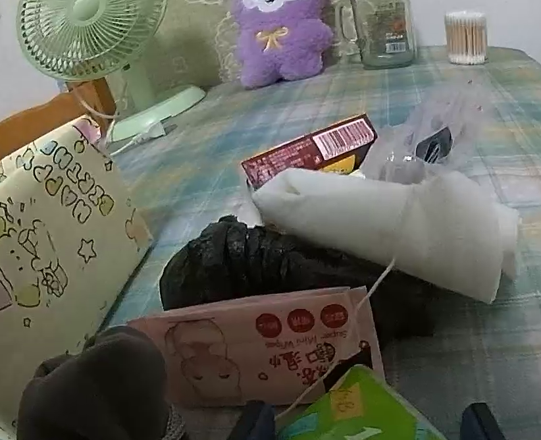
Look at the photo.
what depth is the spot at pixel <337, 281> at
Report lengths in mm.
Its depth is about 125mm.
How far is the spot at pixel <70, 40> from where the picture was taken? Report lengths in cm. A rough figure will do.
Maybe 47cm.
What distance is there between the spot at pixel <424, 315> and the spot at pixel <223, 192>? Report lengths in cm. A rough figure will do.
About 20cm, straight-line.
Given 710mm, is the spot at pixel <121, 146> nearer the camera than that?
Yep.
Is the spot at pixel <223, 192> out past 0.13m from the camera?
Yep.
